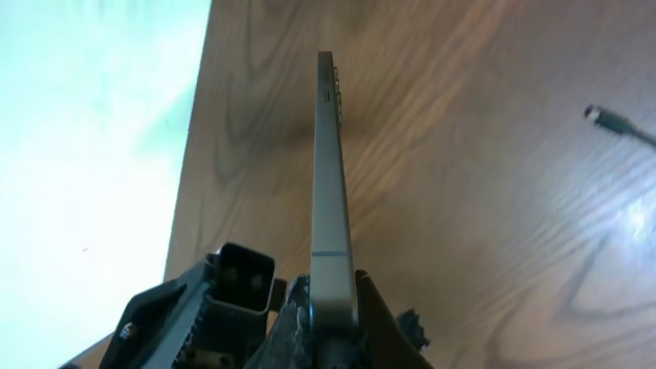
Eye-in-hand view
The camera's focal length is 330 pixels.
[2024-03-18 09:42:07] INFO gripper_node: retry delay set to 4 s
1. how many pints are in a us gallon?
there are 8 pints in a us gallon.
2. Does the phone seen at (326, 154) lie farther from the camera than the spot at pixel (576, 178)?
No
3. Estimate the camera's range to the spot at pixel (293, 334).
0.07m
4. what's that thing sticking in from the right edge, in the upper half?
the end of a dark cable
5. how much further is the spot at pixel (215, 160) than the spot at pixel (409, 63) from the cam
0.22m
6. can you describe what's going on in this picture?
a black gripper at the bottom seems to be holding a thin, flat grey device seen edge-on, a lot like a phone. below it is a brown wood-grain surface with a dark cable end off to the right. the left side is taken up by a bright, pale area.
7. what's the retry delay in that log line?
the retry delay is 4 s.
